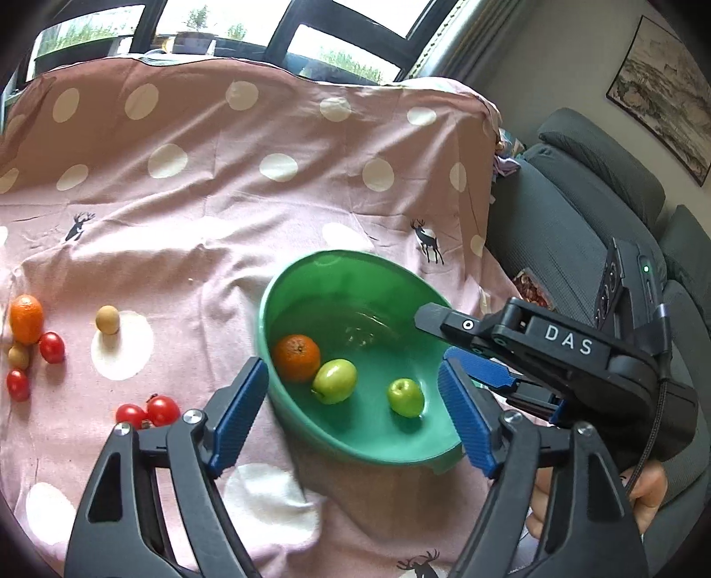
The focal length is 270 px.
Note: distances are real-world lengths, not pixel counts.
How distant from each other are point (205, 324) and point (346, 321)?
15.0cm

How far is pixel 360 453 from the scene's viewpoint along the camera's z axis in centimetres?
13.8

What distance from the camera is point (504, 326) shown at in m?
0.097

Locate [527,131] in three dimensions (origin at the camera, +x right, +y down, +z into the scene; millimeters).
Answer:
(751, -705, 875)

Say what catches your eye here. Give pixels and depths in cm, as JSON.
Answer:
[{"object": "grey sofa", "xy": [577, 214], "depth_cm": 60.5}, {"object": "green bowl", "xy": [311, 275], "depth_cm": 25.9}]

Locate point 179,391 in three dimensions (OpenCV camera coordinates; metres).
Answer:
(-0.142, 0.081, 0.175)

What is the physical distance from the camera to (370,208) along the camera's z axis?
19.77 inches

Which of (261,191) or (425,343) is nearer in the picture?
(425,343)

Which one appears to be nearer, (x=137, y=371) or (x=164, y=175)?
(x=137, y=371)

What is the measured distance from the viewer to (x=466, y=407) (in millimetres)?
85

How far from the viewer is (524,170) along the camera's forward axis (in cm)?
68.7

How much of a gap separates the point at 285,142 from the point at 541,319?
503mm

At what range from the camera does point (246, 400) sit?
9.1 cm

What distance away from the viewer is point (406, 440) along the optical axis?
0.221 metres

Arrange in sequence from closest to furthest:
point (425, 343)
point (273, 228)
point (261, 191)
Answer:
point (425, 343) → point (273, 228) → point (261, 191)

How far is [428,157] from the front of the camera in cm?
51.8

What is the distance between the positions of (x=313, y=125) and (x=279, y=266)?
341 millimetres

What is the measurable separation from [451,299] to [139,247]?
0.465m
